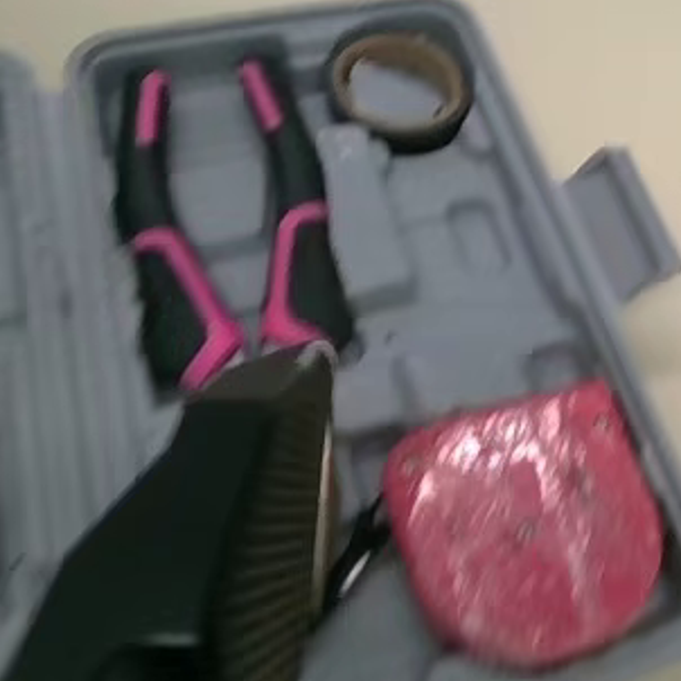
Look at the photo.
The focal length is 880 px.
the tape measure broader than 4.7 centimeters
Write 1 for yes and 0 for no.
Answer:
1
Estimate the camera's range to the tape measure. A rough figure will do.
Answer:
Maybe 20 centimeters.
